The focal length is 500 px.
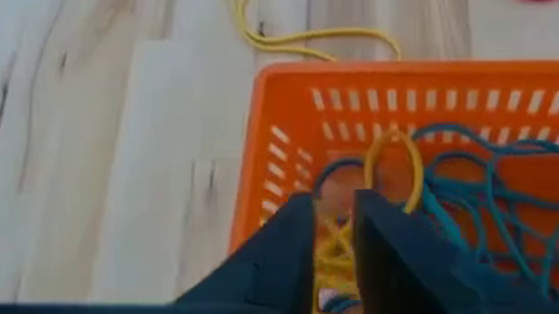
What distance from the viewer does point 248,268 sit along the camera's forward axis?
0.232 feet

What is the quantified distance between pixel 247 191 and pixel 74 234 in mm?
122

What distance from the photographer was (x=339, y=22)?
0.247m

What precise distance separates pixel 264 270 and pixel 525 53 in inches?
7.67

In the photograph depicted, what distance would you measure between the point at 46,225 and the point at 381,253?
0.216m

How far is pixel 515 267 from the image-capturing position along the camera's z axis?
18.7cm

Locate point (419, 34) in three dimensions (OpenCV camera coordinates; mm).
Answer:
(67, -59, 233)

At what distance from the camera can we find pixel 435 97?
0.581ft

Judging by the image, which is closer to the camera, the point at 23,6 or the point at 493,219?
the point at 493,219

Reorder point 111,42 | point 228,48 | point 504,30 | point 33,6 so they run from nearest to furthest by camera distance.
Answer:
point 504,30 → point 228,48 → point 111,42 → point 33,6

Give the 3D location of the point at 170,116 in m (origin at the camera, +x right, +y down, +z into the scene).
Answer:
(-0.056, -0.021, 0.255)

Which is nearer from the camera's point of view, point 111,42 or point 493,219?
point 493,219

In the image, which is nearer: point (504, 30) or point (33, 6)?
point (504, 30)

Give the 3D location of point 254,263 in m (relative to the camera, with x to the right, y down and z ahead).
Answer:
(-0.003, 0.015, 0.072)

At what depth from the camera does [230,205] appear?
231 mm

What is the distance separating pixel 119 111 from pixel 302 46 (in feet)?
0.336

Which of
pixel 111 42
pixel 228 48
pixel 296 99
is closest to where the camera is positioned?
pixel 296 99

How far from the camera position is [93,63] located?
0.918 feet

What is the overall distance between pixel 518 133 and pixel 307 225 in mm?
136

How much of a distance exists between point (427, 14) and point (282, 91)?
9.6 cm

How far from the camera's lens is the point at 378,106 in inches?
7.40

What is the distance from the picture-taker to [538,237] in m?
0.188

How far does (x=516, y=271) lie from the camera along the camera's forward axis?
0.186 m
